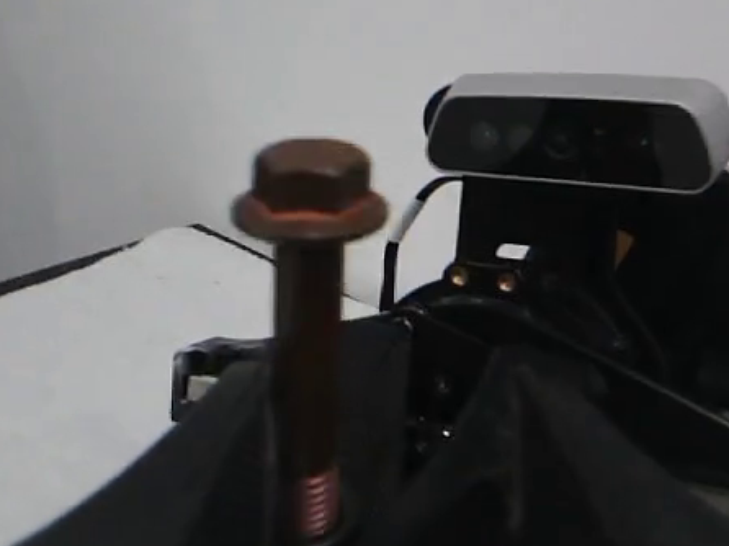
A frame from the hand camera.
The upright rusty bolt seen at [314, 327] and the spot at [213, 326]: which is further from the camera?
the spot at [213, 326]
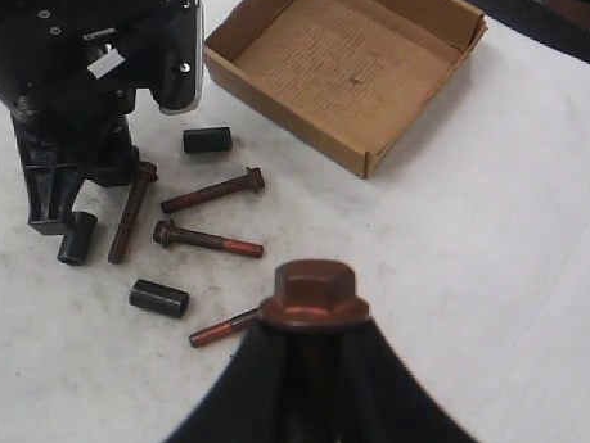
The spot at [27, 289] and the coppery hex-head bolt seen at [315, 289]: which is further from the camera?
the spot at [27, 289]
